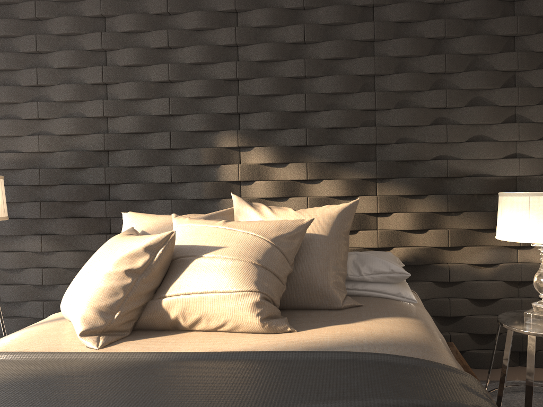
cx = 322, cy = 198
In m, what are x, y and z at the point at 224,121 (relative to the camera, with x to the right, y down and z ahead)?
(-0.58, -0.46, 2.74)

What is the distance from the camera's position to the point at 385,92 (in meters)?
2.67

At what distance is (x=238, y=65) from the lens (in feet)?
8.87

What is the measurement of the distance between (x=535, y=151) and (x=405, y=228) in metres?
0.85

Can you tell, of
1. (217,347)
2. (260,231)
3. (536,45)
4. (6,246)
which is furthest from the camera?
(6,246)

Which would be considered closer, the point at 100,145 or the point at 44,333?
the point at 44,333

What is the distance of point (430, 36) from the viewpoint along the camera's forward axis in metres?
2.66

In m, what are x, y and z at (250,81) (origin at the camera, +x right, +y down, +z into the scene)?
(-0.43, -0.69, 2.73)

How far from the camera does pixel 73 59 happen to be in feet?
9.04

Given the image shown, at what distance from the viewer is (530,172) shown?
263 cm

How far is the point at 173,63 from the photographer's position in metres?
2.77

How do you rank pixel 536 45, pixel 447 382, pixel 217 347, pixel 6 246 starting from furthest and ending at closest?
pixel 6 246, pixel 536 45, pixel 217 347, pixel 447 382

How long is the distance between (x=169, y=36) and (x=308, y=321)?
189cm

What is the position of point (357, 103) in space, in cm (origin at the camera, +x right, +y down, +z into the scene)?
(20, -55, 269)

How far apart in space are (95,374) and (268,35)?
2.07 metres

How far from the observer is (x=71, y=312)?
64.6 inches

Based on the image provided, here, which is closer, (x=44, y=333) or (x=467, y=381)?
(x=467, y=381)

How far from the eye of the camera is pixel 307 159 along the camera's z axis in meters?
2.73

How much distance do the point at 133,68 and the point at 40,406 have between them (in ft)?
7.07

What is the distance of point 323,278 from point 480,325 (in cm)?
118

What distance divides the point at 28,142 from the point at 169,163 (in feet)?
2.81

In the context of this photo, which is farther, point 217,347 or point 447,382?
point 217,347

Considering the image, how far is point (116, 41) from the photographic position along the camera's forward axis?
276 cm
